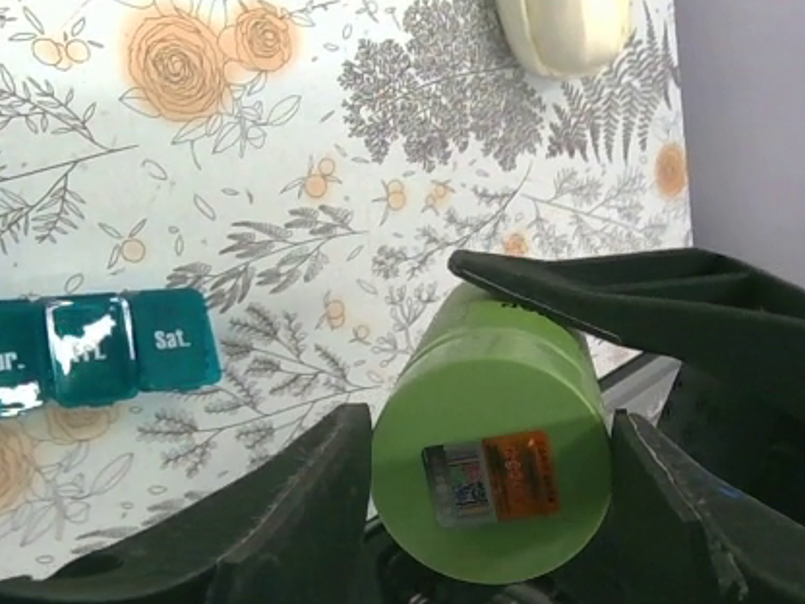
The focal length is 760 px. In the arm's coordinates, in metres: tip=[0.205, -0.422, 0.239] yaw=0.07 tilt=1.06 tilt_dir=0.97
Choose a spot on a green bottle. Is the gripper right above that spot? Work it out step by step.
Green bottle: at (494, 461)
Going straight down, the gripper lands at: (490, 429)
Gap right in the picture ≈ 0.000 m
Gap up in the picture ≈ -0.006 m
Picture right, in the arm's axes = (cos(yaw), sin(yaw)) = (cos(0.07), sin(0.07)) = (0.998, 0.070)
Picture up, in the arm's axes = (-sin(yaw), cos(yaw)) = (-0.070, 0.998)
Move = gap right · picture right + gap up · picture up = 0.000 · (0.998, 0.070) + (-0.006) · (-0.070, 0.998) = (0.000, -0.006) m
New position = tip + move = (0.205, -0.422) + (0.000, -0.006) = (0.205, -0.428) m
Distance to move = √(0.000² + (-0.006)²) = 0.006 m
Lined up (within 0.02 m)? 0.006 < 0.02, so yes
